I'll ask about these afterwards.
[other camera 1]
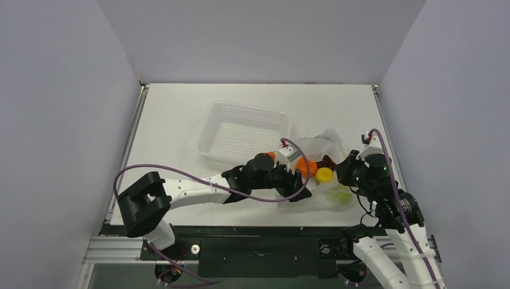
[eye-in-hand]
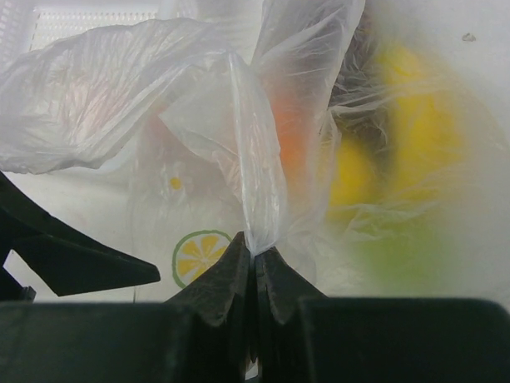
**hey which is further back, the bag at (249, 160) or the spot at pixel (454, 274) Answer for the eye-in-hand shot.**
The spot at pixel (454, 274)

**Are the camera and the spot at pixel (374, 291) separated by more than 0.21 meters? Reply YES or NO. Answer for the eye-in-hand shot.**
YES

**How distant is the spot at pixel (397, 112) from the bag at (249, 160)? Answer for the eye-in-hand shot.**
0.253 meters

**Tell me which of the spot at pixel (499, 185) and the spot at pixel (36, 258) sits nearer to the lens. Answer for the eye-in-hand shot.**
The spot at pixel (36, 258)

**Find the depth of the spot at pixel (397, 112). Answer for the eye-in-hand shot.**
0.346 meters

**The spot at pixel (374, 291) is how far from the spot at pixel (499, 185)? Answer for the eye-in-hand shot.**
0.145 meters

